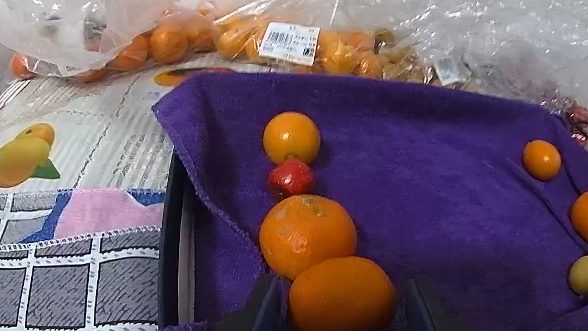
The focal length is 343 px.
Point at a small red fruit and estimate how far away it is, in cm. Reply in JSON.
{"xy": [292, 178], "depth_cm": 17.2}
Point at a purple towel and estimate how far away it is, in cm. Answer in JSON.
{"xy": [432, 155], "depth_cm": 24.8}
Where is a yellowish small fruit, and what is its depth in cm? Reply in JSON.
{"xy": [586, 274], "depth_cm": 16.9}
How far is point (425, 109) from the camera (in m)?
0.269
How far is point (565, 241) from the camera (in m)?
0.211
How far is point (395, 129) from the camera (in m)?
0.261
